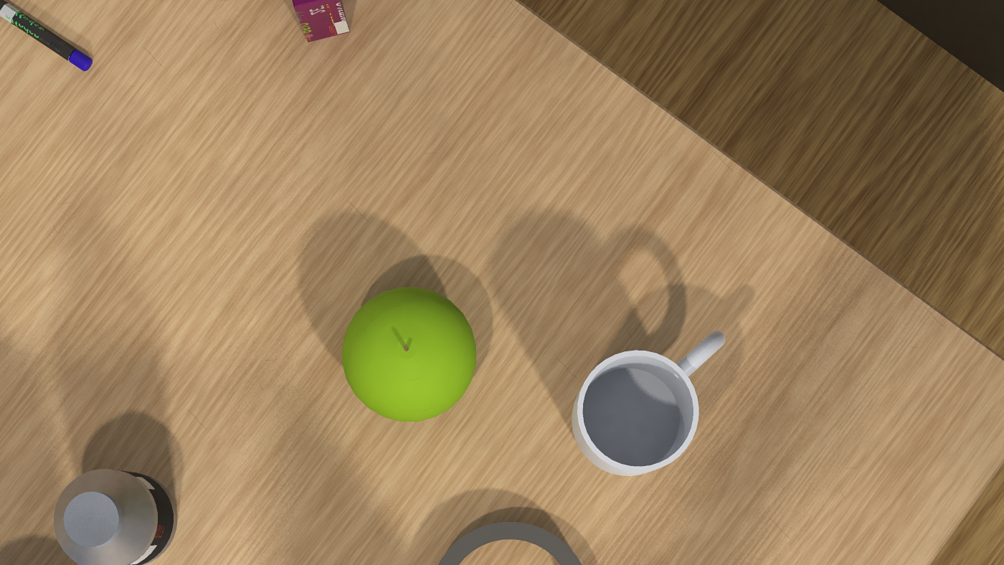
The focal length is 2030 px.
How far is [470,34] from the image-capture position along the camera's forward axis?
125.5 centimetres

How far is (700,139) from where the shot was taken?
124.7 centimetres

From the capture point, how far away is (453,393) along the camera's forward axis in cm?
117.6

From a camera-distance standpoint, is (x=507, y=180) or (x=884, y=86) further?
(x=884, y=86)

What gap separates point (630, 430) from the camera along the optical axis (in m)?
1.222

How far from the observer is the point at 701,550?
1.218m

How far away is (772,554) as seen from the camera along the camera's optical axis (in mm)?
1217

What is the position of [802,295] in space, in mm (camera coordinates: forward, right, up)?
(1236, 183, -8)

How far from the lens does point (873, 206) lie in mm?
1897

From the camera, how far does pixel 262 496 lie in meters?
1.222

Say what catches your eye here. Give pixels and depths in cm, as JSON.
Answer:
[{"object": "mug", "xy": [640, 409], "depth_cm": 122.4}]

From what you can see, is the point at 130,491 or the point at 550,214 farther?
the point at 550,214

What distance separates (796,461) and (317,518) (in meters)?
0.291

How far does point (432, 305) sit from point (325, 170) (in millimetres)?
129

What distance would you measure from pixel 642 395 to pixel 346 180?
224 mm

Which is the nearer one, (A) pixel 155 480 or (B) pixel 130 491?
(B) pixel 130 491

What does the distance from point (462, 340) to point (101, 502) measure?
224 mm

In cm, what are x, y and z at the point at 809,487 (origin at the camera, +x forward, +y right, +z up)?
(122.2, 18.5, -12.3)
